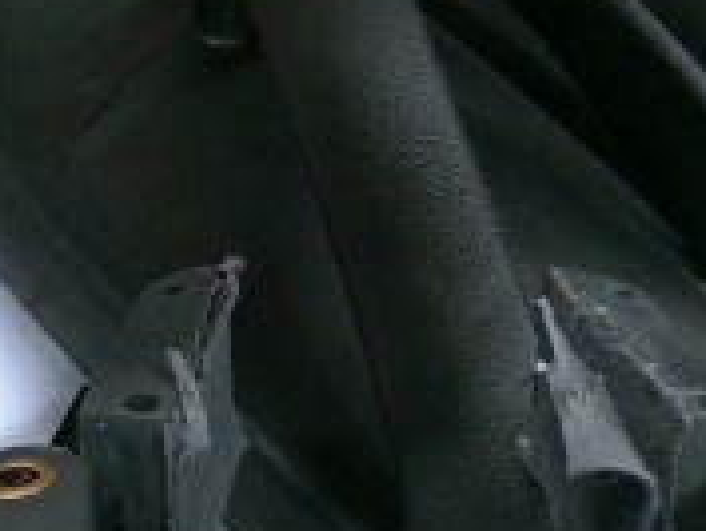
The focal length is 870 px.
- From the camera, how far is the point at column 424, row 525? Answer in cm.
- It's about 9 centimetres away.
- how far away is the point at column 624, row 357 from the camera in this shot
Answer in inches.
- Close to 3 inches.
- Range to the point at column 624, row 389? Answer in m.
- Approximately 0.08 metres.
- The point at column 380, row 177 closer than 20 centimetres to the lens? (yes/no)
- yes
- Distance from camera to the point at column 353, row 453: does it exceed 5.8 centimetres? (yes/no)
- yes
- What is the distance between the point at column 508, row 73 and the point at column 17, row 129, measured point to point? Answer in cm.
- I get 10 centimetres.
